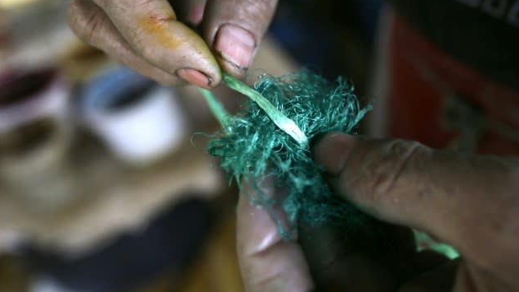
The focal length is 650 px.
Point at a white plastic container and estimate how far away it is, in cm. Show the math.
Position in the image: (133, 116)
Edges: (85, 86), (180, 144)
Apparent size = √((180 - 85)² + (144 - 86)²) = 111 px
Real size ≈ 6.6 cm
Depth = focal length × real size / apparent size = 650 × 6.6 / 111 = 38.6 cm
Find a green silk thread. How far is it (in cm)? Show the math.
Position in the image: (286, 144)
Edges: (270, 76), (304, 221)
Apparent size = √((304 - 270)² + (221 - 76)²) = 149 px
Real size ≈ 4.8 cm
Depth = focal length × real size / apparent size = 650 × 4.8 / 149 = 20.9 cm
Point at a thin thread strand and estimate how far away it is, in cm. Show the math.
Position in the image: (269, 110)
Edges: (224, 73), (308, 143)
Apparent size = √((308 - 224)² + (143 - 73)²) = 109 px
Real size ≈ 3.3 cm
Depth = focal length × real size / apparent size = 650 × 3.3 / 109 = 19.7 cm
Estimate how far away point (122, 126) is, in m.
0.367
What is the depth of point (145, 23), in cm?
19.2
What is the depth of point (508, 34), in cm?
26.6
